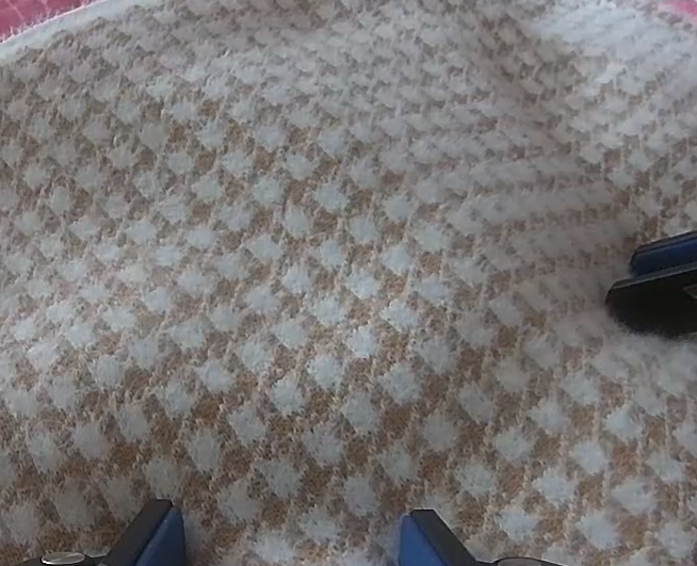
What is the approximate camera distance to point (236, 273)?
0.640ft

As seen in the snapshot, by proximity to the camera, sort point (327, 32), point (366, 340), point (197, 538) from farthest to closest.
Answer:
point (327, 32) → point (366, 340) → point (197, 538)

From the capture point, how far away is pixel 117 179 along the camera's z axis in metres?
0.22

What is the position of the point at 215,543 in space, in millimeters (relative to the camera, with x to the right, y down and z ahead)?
(-25, 49, 147)

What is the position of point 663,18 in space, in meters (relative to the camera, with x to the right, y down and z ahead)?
(0.151, -0.128, 0.352)

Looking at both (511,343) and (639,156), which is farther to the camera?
(639,156)

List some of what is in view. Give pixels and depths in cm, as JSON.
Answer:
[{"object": "fuzzy knitted garment", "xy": [183, 240], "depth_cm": 20.1}]

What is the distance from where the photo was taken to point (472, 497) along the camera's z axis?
0.530 feet

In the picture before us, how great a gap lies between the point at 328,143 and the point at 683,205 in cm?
12.1

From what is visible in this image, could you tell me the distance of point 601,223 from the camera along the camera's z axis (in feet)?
0.79

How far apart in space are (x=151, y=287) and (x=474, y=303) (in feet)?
0.26

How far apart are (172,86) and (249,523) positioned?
0.14 metres

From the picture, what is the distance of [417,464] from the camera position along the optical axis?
6.50 inches

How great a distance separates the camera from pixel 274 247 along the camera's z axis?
0.20 meters

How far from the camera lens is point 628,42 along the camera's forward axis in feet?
1.08

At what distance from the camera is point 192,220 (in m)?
0.21

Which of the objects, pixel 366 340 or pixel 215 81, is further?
pixel 215 81

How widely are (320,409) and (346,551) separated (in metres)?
0.03
